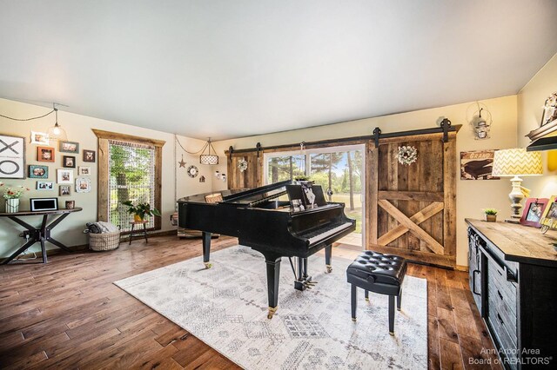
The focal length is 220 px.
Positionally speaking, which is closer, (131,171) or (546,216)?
(546,216)

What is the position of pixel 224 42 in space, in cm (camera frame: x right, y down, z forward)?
(-51, -134, 205)

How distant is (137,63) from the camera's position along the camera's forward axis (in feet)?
8.02

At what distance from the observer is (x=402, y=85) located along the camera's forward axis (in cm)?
284

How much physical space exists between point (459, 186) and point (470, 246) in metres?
1.36

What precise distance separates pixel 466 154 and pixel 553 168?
1.32m

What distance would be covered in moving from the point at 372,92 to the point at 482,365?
3019 mm

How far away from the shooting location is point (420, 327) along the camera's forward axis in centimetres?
202

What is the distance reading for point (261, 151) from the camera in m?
5.65

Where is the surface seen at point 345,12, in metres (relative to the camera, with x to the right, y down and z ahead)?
(0.50, -1.30, 1.65)

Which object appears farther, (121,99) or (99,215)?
(99,215)

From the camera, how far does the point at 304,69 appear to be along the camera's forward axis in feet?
8.22

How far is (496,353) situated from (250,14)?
10.8 feet

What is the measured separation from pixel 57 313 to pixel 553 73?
220 inches

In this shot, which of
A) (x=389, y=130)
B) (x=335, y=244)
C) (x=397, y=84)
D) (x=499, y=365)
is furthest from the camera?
(x=335, y=244)

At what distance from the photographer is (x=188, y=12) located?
5.55 ft

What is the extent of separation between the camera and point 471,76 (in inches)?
102

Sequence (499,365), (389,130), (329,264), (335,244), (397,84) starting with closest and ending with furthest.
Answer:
(499,365) → (397,84) → (329,264) → (389,130) → (335,244)

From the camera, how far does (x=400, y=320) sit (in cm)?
213

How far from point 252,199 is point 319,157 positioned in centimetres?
242

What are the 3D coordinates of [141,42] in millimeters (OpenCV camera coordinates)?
(-1292, -1349, 2059)

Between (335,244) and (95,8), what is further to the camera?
(335,244)

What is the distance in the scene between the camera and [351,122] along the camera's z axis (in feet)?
14.6
